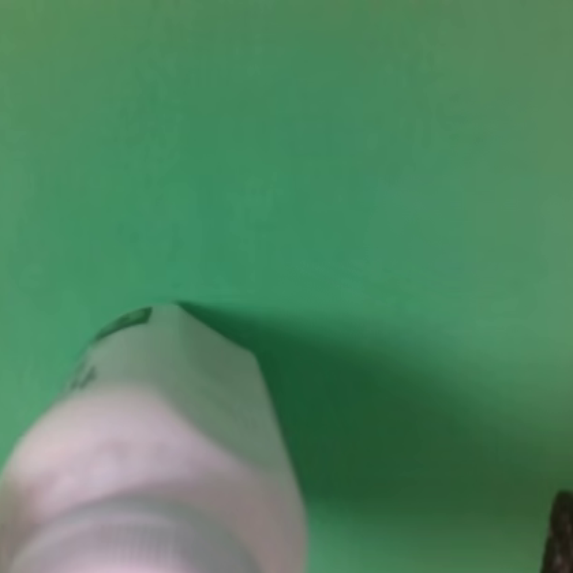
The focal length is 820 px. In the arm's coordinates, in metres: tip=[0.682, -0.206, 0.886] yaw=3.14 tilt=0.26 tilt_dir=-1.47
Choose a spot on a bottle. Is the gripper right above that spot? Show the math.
Bottle: pixel (163, 478)
Spot straight below the gripper: (217, 543)
Gap right in the image: about -0.008 m
Gap up in the image: about 0.009 m
Image right, in the arm's axes = (cos(yaw), sin(yaw)) = (cos(3.14), sin(3.14)) = (-1.000, 0.002)
Image up, in the arm's axes = (-sin(yaw), cos(yaw)) = (-0.002, -1.000)
Move = gap right * image right + gap up * image up = -0.008 * (-1.000, 0.002) + 0.009 * (-0.002, -1.000) = (0.008, -0.009) m
Goal = tip + move = (0.682, -0.206) + (0.008, -0.009) = (0.690, -0.215) m
Distance to move = sqrt(0.008^2 + (-0.009)^2) = 0.012 m
Lined up (within 0.02 m)? 0.012 < 0.02, so yes
